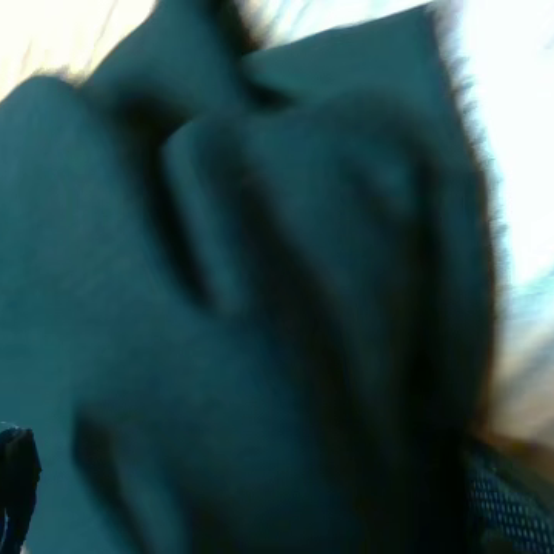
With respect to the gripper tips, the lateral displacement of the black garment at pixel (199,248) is 0.6 cm to the left.
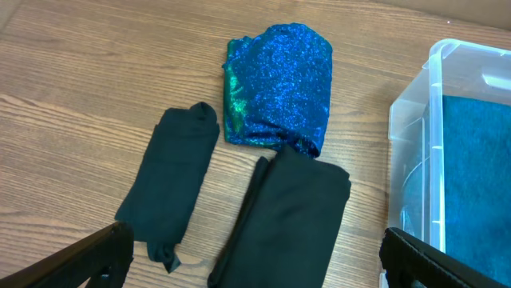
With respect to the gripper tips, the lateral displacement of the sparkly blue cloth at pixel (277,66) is 3.1 cm to the right.
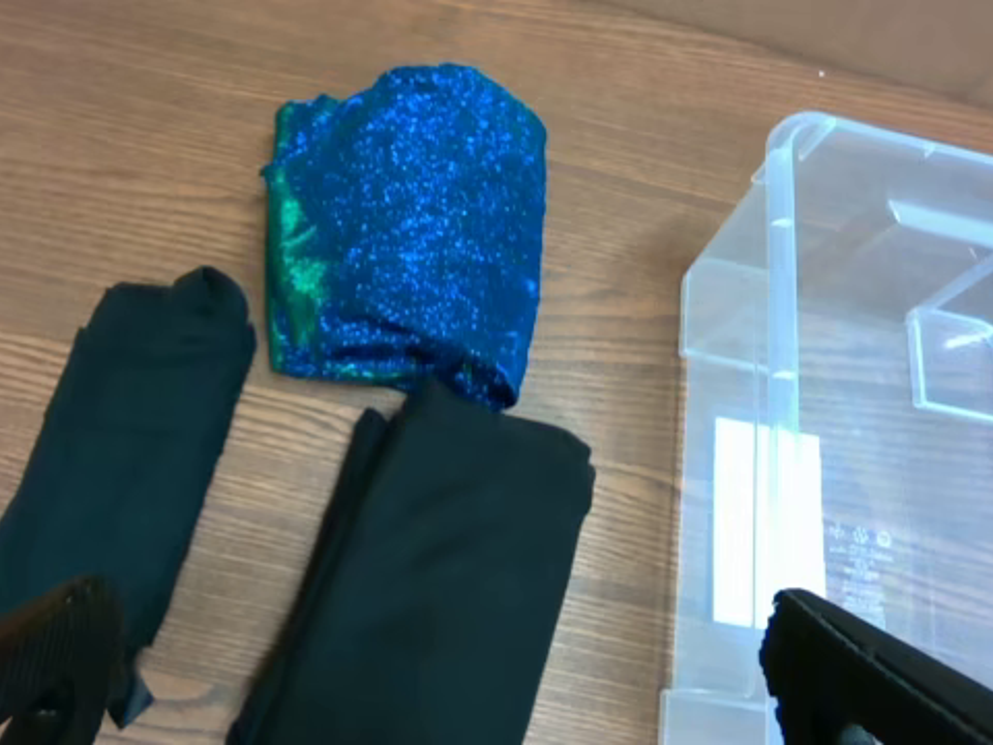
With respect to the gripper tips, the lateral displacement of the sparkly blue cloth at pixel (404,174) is 2.0 cm to the left.
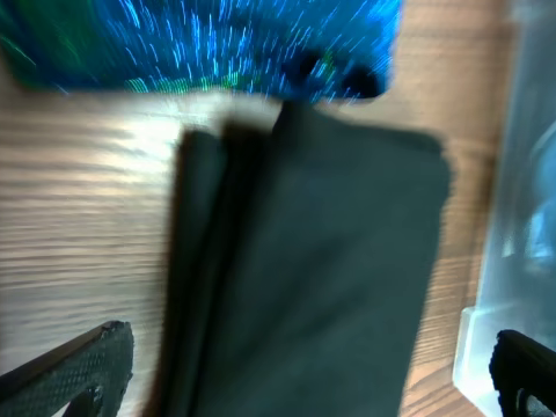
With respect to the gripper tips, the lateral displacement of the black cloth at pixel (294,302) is 0.6 cm to the left.
